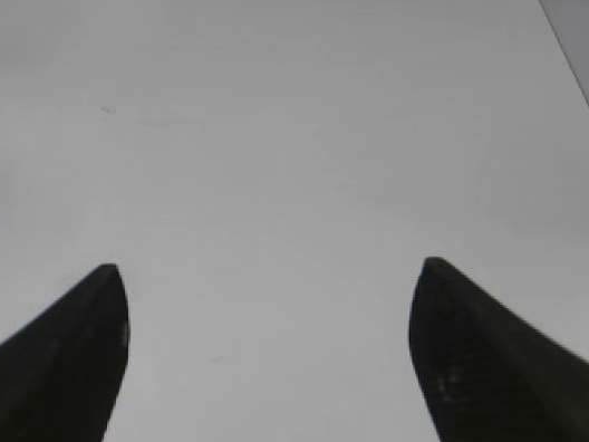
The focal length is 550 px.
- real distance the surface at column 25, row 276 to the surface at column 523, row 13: 50.5cm
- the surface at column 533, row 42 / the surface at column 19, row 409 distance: 55.4cm
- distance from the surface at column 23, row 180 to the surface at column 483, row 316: 36.8cm
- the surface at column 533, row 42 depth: 52.0cm
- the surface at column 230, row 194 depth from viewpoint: 39.2cm
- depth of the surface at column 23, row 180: 38.4cm
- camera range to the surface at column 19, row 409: 7.0cm
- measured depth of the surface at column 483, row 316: 9.6cm
